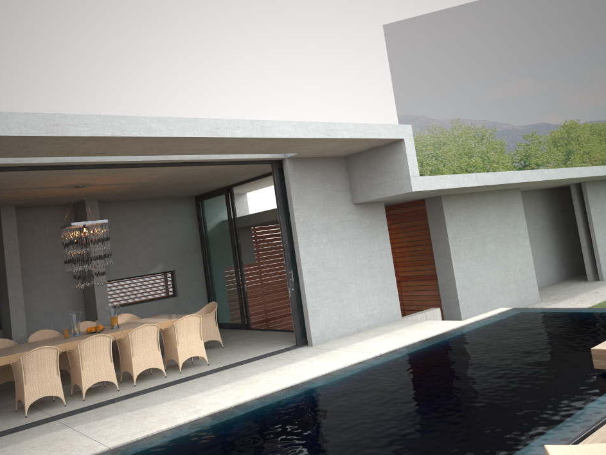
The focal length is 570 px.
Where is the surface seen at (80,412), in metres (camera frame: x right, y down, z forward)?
(-2.89, 2.39, 7.59)

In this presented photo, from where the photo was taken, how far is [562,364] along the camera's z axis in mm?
6482

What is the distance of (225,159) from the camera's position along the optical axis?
361 inches

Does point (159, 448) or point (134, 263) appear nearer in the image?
point (159, 448)

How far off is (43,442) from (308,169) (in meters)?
5.83

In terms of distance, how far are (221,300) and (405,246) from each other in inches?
181

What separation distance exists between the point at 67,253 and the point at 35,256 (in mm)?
2582

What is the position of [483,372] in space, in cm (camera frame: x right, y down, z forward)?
(209, 167, 667)

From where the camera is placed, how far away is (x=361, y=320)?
34.8 feet

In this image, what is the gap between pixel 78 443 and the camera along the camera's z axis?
20.6 ft

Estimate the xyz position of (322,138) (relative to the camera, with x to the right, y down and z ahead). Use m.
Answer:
(0.29, -1.34, 8.47)

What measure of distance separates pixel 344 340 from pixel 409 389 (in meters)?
3.52

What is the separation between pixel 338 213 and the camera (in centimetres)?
1053

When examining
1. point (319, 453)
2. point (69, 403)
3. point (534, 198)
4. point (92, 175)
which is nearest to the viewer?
point (319, 453)

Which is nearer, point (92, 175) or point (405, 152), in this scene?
point (92, 175)

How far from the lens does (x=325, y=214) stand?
1033 cm

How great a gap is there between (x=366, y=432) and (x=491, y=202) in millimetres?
9636

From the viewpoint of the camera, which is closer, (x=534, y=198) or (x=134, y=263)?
(x=134, y=263)

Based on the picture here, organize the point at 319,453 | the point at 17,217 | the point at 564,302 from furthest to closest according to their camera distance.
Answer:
the point at 564,302 → the point at 17,217 → the point at 319,453

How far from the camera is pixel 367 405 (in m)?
6.06

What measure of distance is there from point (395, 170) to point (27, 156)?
5780 millimetres

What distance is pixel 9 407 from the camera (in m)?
8.45

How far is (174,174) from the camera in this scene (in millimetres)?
10047
